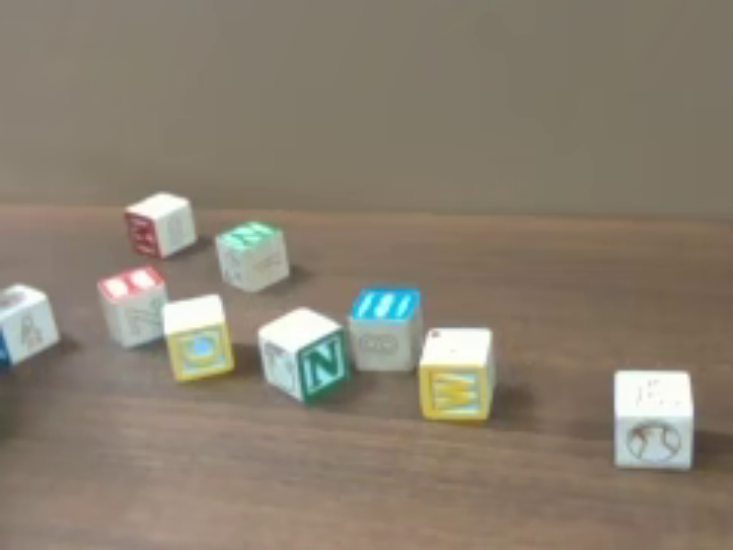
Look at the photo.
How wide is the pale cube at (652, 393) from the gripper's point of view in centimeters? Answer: 3.0 cm
